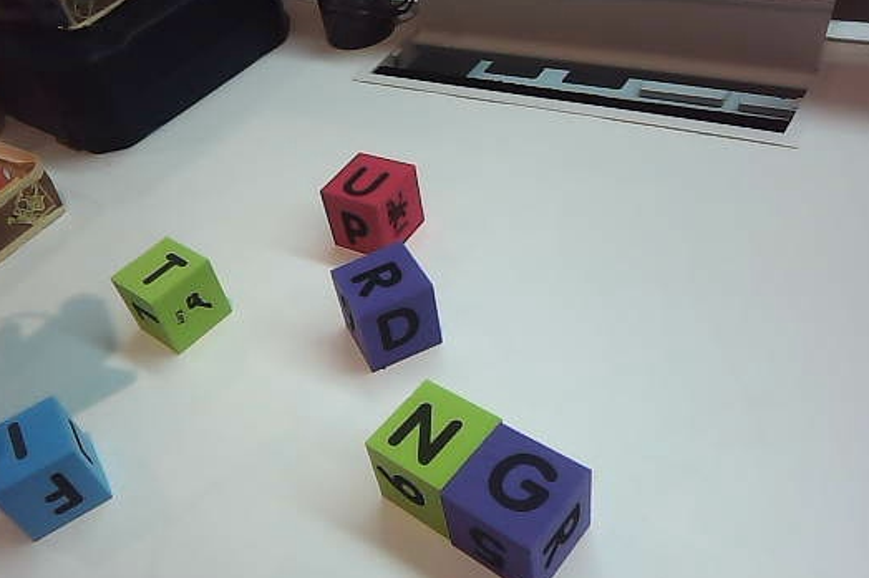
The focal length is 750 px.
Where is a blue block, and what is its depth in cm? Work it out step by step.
Location: (42, 471)
Endpoints: (12, 418), (68, 520)
Span in pixels = sqrt((68 - 12)^2 + (520 - 418)^2) = 116 px
Actual span: about 6.8 cm
Depth = focal length * actual span / span in pixels = 750 * 6.8 / 116 = 44.0 cm
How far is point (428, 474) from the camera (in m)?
0.362
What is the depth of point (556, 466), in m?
0.351
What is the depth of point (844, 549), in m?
0.348
